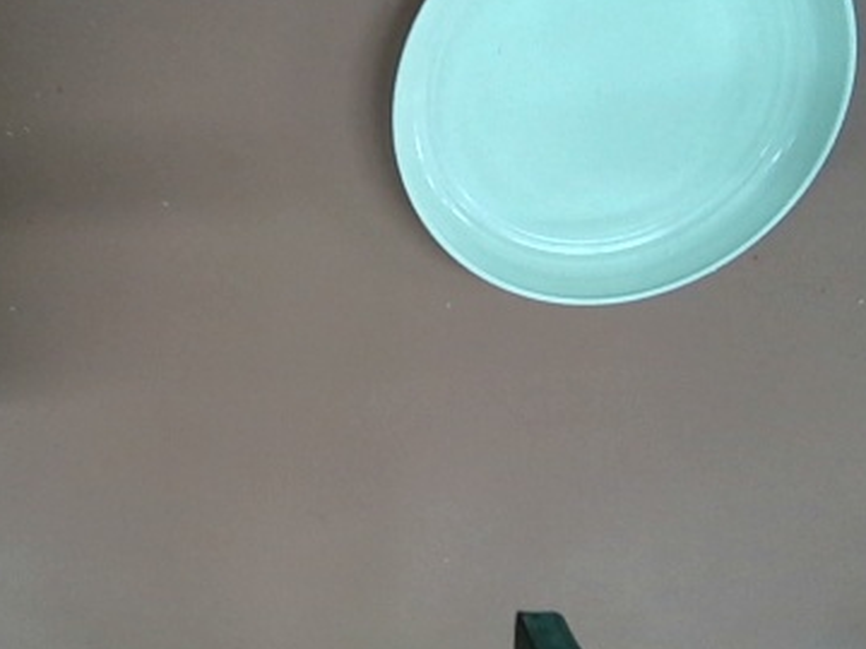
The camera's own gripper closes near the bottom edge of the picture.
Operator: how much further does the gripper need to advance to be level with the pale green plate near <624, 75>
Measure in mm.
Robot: 260mm
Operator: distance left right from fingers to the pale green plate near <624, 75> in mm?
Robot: 152mm to the right
